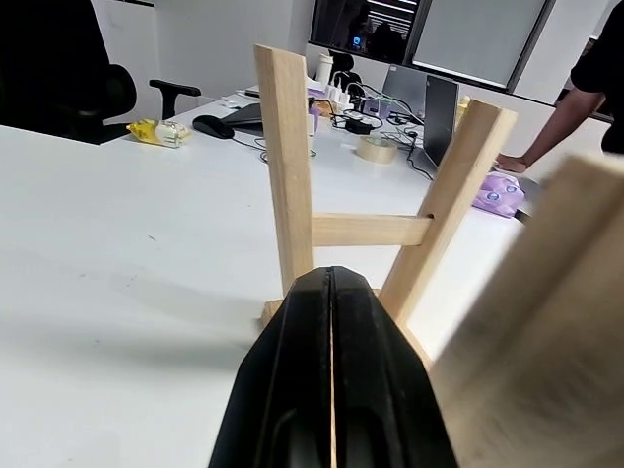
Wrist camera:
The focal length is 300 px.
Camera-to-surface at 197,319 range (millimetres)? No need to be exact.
281

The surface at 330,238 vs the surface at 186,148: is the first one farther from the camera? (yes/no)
no

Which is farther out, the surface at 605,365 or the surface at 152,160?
surface at 152,160

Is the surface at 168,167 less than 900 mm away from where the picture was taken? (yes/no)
yes

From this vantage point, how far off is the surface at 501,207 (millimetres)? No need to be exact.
663

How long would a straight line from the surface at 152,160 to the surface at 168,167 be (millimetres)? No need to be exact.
37

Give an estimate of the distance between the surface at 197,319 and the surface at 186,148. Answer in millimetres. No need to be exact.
467

